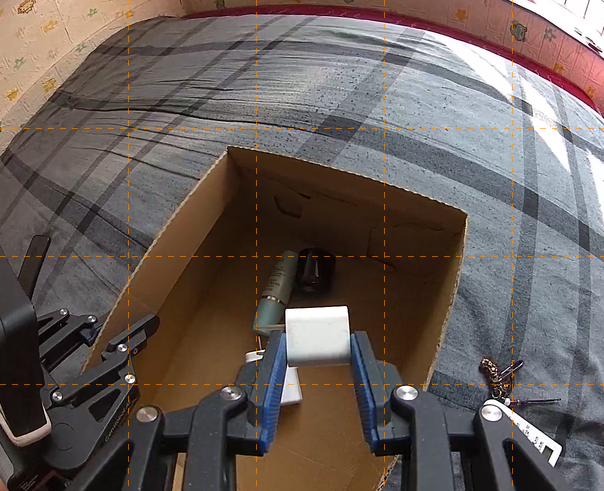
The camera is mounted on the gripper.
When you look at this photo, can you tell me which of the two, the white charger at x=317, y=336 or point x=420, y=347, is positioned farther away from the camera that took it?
point x=420, y=347
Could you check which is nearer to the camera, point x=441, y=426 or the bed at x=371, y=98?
point x=441, y=426
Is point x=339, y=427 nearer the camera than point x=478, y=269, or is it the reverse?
point x=339, y=427
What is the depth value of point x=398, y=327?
25.3 cm
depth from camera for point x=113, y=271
32.2 cm
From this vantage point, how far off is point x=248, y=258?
30.7 cm
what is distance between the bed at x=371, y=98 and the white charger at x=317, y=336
45.1 cm
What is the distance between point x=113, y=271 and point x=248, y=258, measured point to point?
19.9 cm
